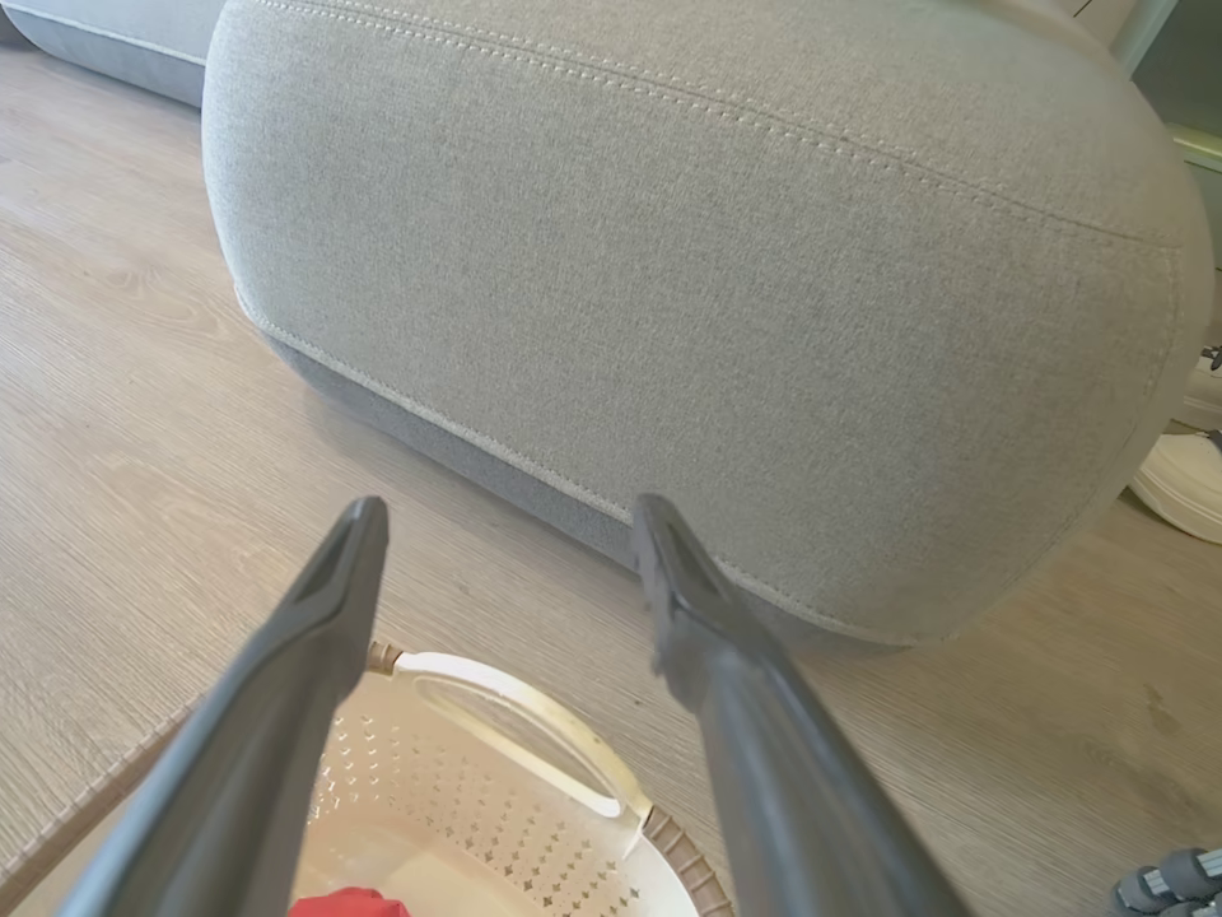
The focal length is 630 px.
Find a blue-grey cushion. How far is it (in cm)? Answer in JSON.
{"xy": [755, 252], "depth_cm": 25.6}
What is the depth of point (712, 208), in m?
0.26
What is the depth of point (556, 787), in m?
0.24
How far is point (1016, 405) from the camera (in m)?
0.24
